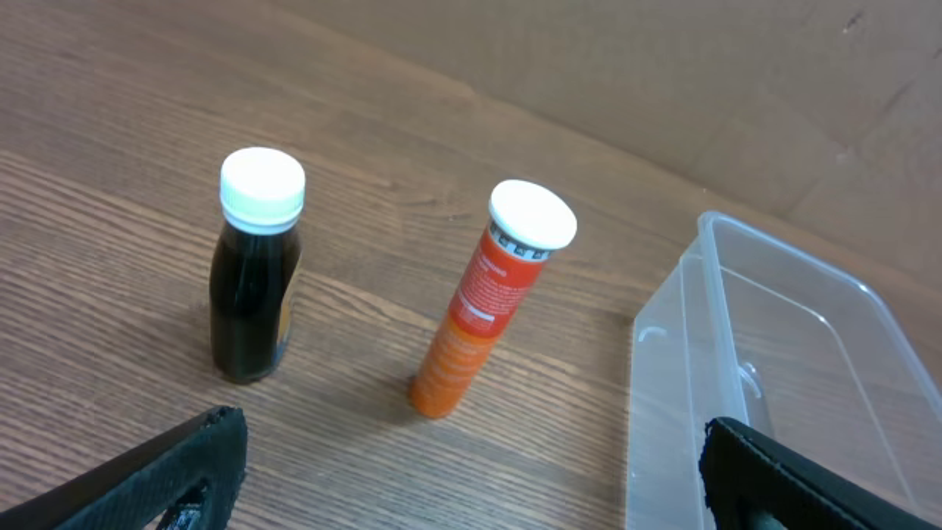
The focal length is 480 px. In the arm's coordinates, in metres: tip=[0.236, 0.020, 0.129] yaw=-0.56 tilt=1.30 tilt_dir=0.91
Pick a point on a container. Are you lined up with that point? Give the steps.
Container: pixel (770, 346)
Spot straight below the gripper: below the image
Error right in the image ≈ 0.284 m
Error up in the image ≈ 0.182 m
Image right, in the arm's axes = (cos(yaw), sin(yaw)) = (cos(-0.56), sin(-0.56)) = (0.847, -0.531)
Image up, in the arm's axes = (-sin(yaw), cos(yaw)) = (0.531, 0.847)
Move = error right × image right + error up × image up = 0.284 × (0.847, -0.531) + 0.182 × (0.531, 0.847) = (0.337, 0.003) m
Goal = tip + move = (0.236, 0.020) + (0.337, 0.003) = (0.573, 0.023) m
Distance to move = √(0.337² + 0.003²) = 0.337 m
Lined up (within 0.02 m)? 0.337 ≥ 0.02, so no
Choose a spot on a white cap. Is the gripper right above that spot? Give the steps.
White cap: pixel (259, 174)
Spot straight below the gripper: below the image
Error right in the image ≈ -0.071 m
Error up in the image ≈ 0.103 m
Image right, in the arm's axes = (cos(yaw), sin(yaw)) = (cos(-0.56), sin(-0.56)) = (0.847, -0.531)
Image up, in the arm's axes = (-sin(yaw), cos(yaw)) = (0.531, 0.847)
Move = error right × image right + error up × image up = -0.071 × (0.847, -0.531) + 0.103 × (0.531, 0.847) = (-0.005, 0.125) m
Goal = tip + move = (0.236, 0.020) + (-0.005, 0.125) = (0.231, 0.145) m
Distance to move = √((-0.005)² + 0.125²) = 0.125 m
Lined up (within 0.02 m)? 0.125 ≥ 0.02, so no
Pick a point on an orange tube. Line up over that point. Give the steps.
Orange tube: pixel (532, 227)
Spot straight below the gripper: below the image
Error right in the image ≈ 0.023 m
Error up in the image ≈ 0.083 m
Image right, in the arm's axes = (cos(yaw), sin(yaw)) = (cos(-0.56), sin(-0.56)) = (0.847, -0.531)
Image up, in the arm's axes = (-sin(yaw), cos(yaw)) = (0.531, 0.847)
Move = error right × image right + error up × image up = 0.023 × (0.847, -0.531) + 0.083 × (0.531, 0.847) = (0.064, 0.058) m
Goal = tip + move = (0.236, 0.020) + (0.064, 0.058) = (0.300, 0.078) m
Distance to move = √(0.064² + 0.058²) = 0.086 m
Already lined up (within 0.02 m)? 0.086 ≥ 0.02, so no
